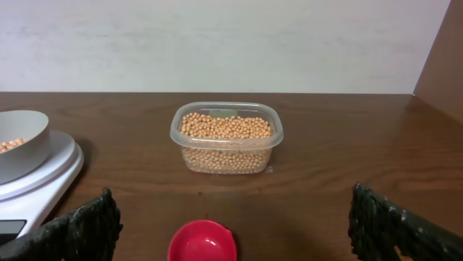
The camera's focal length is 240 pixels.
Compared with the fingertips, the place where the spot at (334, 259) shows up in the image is lower.
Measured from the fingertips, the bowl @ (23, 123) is 37 cm away.
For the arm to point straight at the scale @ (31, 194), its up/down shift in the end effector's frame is 11 cm down.
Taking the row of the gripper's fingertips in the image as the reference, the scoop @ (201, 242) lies below it.
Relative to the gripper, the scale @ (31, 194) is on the left.
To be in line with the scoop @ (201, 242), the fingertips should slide 3 cm to the left.
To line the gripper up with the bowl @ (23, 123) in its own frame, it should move 29 cm to the left and 6 cm down.
